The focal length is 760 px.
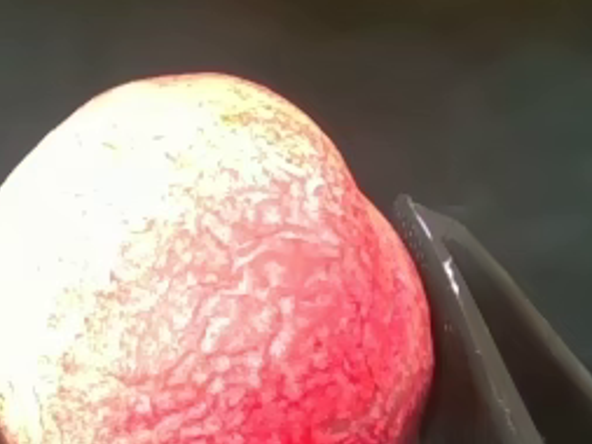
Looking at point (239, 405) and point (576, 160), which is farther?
point (576, 160)

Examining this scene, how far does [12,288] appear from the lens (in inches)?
3.59

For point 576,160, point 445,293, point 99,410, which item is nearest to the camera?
point 99,410

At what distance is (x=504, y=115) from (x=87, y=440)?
0.565 ft

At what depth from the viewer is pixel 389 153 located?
0.23 m

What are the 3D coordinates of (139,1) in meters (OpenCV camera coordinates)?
(-0.043, -0.061, 0.208)

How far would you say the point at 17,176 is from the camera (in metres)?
0.10

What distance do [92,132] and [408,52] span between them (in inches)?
5.38

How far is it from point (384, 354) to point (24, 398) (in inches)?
1.79

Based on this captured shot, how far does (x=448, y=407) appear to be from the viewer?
110 millimetres

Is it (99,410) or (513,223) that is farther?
(513,223)

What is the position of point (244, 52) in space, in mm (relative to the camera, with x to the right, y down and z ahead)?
(-15, -47, 215)

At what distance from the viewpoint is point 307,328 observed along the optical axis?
0.09 metres

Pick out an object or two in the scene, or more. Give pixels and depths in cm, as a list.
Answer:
- peach (188, 337): 8.7 cm

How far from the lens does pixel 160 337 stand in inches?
3.41

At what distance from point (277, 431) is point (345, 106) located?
14.5 centimetres

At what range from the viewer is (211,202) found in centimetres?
9.4

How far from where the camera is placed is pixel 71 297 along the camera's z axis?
3.45 inches
